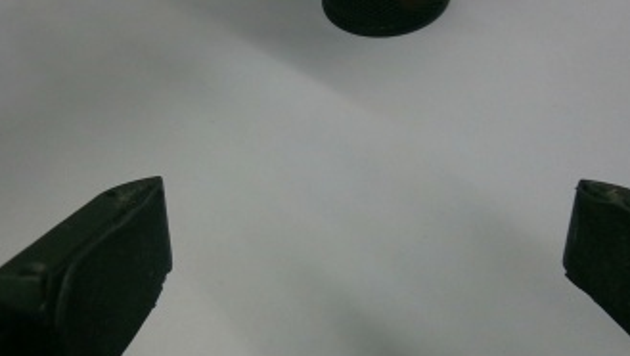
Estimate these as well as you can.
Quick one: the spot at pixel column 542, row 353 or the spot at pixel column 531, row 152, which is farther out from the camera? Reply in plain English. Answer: The spot at pixel column 531, row 152 is the more distant one.
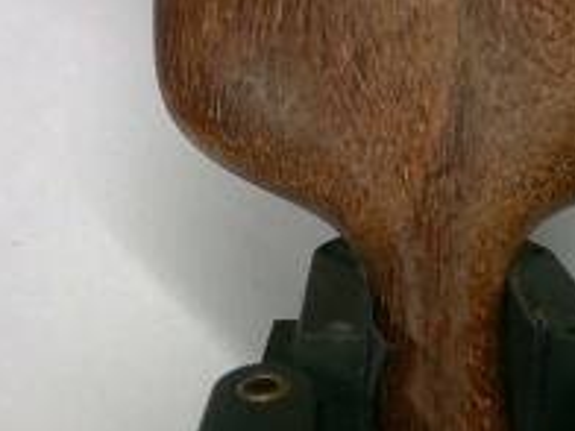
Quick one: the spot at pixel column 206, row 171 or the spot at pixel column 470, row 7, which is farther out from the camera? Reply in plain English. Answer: The spot at pixel column 206, row 171 is the more distant one.
